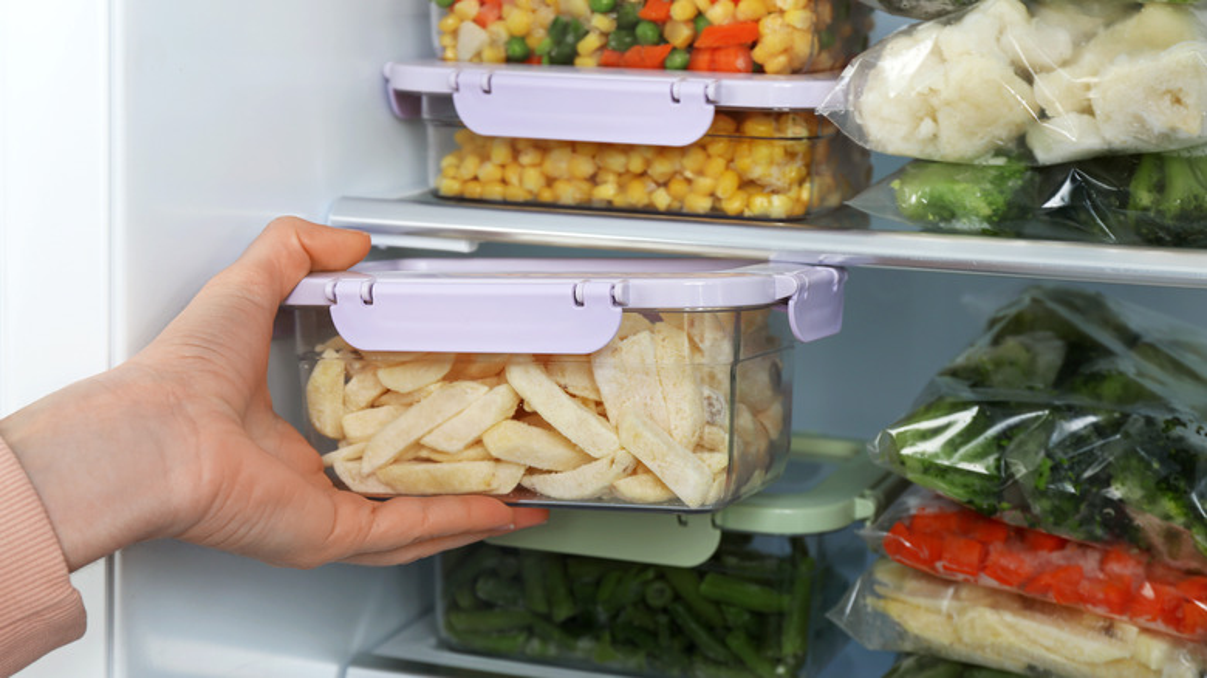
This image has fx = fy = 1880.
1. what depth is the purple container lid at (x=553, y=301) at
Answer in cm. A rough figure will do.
67 centimeters
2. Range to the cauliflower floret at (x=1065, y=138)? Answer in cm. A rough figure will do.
68 centimeters
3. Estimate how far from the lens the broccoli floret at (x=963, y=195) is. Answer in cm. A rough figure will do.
70 centimeters
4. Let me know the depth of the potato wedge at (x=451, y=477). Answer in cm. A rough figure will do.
70 centimeters
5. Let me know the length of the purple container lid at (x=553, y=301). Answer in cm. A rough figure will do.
20 centimeters
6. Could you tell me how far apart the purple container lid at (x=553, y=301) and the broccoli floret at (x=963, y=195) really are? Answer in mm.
162 millimeters
